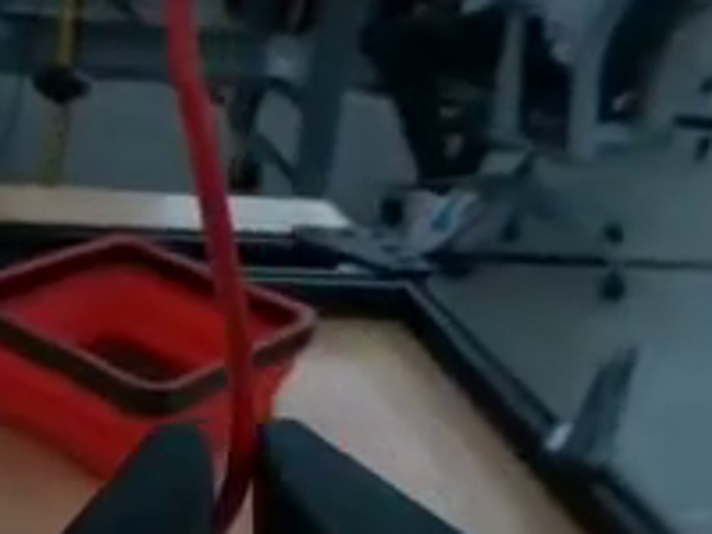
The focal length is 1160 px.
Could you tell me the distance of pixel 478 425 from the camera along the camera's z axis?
0.553m

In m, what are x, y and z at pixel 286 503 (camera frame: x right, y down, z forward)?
(-0.006, 0.018, 0.088)

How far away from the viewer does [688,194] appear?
4177mm

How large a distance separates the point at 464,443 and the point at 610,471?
2.64 inches

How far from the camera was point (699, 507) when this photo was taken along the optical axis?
2190mm

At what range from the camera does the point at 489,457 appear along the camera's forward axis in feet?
1.738

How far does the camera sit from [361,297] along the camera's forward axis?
2.096 feet

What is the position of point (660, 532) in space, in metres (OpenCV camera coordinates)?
(0.109, 0.099, 0.460)

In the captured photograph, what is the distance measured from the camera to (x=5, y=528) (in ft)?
1.315

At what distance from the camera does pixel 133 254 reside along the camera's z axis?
21.33 inches

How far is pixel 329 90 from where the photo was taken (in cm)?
296.6

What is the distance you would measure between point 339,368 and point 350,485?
49.2 cm

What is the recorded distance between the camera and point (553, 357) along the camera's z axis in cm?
268.3

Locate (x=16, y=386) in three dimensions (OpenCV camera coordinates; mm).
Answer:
(-136, 48, 448)
